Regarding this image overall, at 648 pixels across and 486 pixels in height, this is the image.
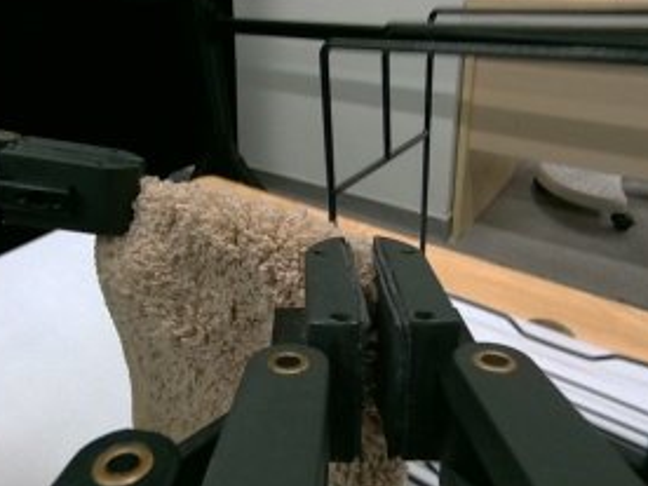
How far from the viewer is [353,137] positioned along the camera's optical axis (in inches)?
68.85

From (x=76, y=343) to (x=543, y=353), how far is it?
40.5cm

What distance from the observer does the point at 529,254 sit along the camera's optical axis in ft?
5.281

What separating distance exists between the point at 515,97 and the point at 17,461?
55.22 inches

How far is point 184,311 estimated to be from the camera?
6.00 inches

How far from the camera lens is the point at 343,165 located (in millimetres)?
1831

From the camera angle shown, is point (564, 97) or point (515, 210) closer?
point (564, 97)

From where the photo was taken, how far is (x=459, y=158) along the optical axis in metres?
1.563

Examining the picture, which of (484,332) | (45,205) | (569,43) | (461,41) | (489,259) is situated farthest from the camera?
(489,259)

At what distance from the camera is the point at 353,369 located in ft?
0.257

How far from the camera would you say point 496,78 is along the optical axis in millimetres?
1415

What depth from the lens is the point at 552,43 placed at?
0.968m

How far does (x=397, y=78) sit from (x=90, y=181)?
150.8 cm

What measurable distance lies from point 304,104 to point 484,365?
1811mm

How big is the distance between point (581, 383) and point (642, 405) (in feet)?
0.133

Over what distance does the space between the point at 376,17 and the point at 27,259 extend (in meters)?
1.214

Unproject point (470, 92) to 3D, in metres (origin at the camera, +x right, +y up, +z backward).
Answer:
(0.421, 0.432, -1.475)

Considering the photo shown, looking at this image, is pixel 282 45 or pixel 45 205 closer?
pixel 45 205

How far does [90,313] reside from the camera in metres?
0.494

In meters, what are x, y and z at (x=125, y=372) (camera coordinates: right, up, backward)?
(-0.166, -0.108, -0.423)

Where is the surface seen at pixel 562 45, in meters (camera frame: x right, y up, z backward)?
(0.446, 0.369, -0.961)

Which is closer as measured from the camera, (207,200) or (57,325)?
(207,200)

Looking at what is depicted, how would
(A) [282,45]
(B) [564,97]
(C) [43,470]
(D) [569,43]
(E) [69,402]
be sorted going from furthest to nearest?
(A) [282,45] → (B) [564,97] → (D) [569,43] → (E) [69,402] → (C) [43,470]
